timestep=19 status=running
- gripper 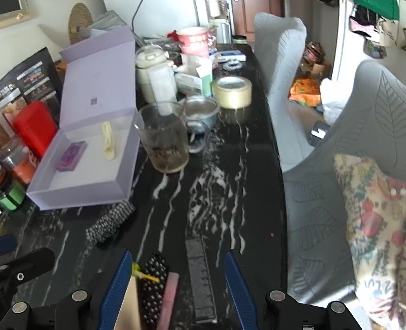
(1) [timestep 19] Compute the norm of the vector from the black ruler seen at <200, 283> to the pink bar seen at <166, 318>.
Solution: Around 65 mm.
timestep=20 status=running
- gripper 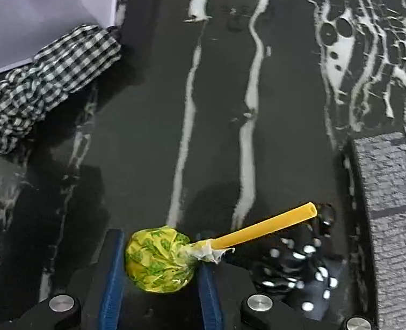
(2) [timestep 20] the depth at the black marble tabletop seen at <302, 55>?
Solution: It's 149 mm away.
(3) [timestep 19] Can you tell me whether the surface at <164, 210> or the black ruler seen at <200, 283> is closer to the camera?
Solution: The black ruler seen at <200, 283> sits closer.
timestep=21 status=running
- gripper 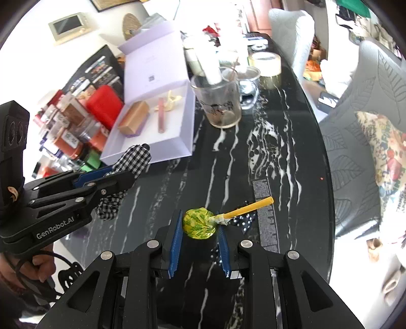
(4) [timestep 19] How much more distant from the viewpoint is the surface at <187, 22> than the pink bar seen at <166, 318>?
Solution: By about 720 mm.
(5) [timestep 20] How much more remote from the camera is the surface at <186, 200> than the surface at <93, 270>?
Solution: The gap is 52 mm.
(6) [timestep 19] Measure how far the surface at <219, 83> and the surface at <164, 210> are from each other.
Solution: Best guess: 373 mm.
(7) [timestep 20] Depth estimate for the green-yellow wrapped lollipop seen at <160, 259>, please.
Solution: Roughly 107 mm from the viewpoint.
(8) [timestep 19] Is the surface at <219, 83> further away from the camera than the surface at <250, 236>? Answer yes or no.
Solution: yes
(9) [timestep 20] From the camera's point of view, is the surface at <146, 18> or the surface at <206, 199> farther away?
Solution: The surface at <146, 18> lies farther out.
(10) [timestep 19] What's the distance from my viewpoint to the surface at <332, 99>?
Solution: 1597 mm or so.
